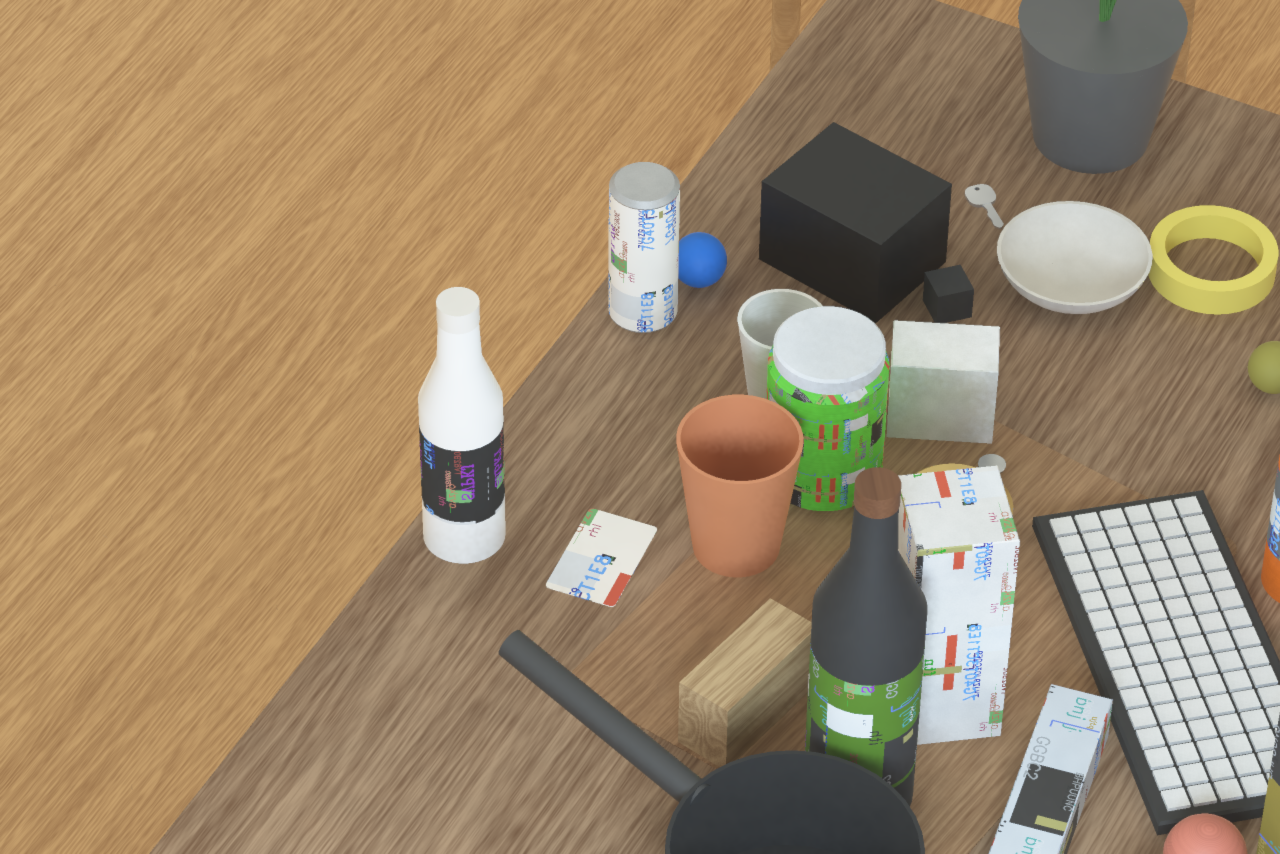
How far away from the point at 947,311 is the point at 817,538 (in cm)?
25.5

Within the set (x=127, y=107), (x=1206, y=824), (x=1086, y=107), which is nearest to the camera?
(x=1206, y=824)

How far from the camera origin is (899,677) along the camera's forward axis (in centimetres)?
290.7

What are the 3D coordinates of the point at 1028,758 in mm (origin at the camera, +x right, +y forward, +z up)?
(265, 3006, -226)

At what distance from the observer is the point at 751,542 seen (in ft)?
10.332

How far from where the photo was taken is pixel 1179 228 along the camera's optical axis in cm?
342.8

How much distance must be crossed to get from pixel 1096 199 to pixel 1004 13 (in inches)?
47.71

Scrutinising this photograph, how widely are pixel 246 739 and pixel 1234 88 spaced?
72.62 inches

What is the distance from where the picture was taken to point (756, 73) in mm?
4588

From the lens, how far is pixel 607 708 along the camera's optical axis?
2.943 meters

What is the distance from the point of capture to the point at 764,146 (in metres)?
3.520

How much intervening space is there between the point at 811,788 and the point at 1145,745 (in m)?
0.252

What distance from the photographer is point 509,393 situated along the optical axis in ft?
13.922

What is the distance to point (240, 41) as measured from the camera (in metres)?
4.618

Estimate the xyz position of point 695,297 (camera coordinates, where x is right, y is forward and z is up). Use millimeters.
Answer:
(43, 3393, 100)

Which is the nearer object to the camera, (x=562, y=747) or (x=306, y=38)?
(x=562, y=747)

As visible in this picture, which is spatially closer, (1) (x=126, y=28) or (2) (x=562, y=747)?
(2) (x=562, y=747)
